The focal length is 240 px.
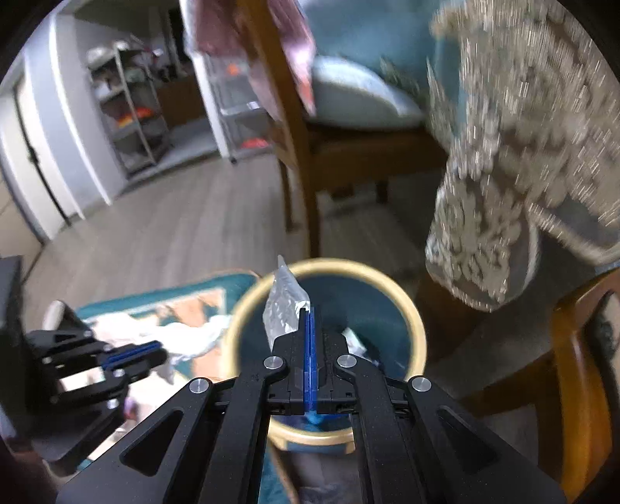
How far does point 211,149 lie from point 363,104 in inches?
70.65

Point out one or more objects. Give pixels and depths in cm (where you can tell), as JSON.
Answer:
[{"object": "tissue", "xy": [194, 337]}, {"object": "silver foil pouch", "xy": [283, 306], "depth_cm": 16.2}]

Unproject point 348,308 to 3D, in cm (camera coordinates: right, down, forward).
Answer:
(6.6, 9.3, 41.4)

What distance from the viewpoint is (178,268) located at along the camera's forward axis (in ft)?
2.598

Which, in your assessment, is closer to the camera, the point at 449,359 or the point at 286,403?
the point at 286,403

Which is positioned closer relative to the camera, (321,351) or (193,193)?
(321,351)

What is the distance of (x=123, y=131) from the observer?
1405mm

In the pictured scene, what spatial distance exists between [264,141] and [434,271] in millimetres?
1382

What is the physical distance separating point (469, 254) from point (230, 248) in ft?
2.527

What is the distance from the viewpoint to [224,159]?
4.753 ft

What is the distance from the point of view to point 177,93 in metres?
2.306

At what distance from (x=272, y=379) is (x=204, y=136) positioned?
260.3 cm

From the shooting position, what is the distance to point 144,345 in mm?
149

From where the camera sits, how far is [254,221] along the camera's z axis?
91.2 centimetres

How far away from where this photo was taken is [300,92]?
0.788 feet

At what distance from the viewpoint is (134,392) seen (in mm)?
267

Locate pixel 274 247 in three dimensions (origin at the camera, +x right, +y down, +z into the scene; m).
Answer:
(-0.124, -0.029, 0.798)

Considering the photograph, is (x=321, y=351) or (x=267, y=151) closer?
(x=321, y=351)
